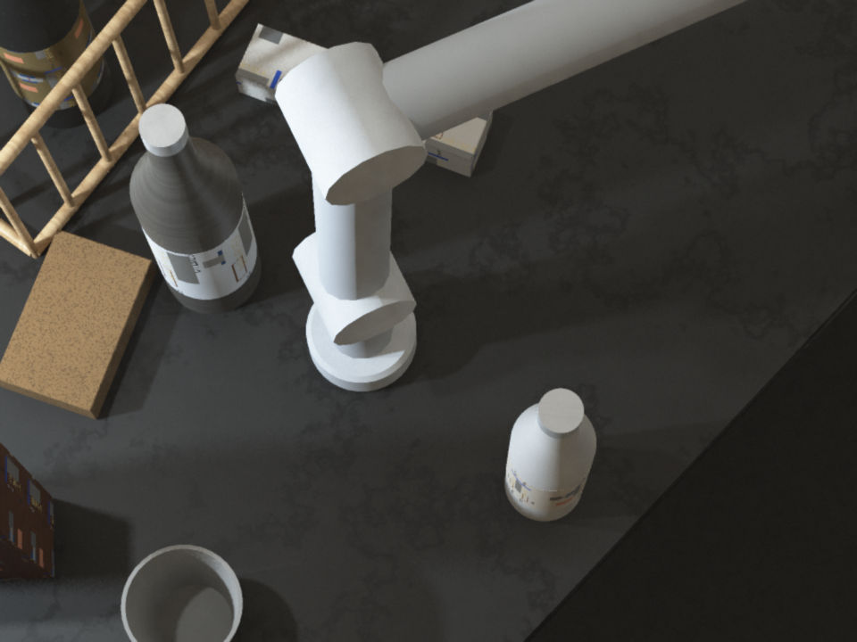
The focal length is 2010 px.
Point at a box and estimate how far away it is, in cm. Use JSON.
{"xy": [76, 324], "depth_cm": 154.1}
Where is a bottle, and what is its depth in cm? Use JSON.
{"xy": [194, 215], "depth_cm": 137.9}
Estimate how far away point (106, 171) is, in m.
1.598
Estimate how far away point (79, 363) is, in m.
1.532
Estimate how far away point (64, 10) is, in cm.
145.0
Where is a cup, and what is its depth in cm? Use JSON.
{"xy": [181, 597], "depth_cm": 150.7}
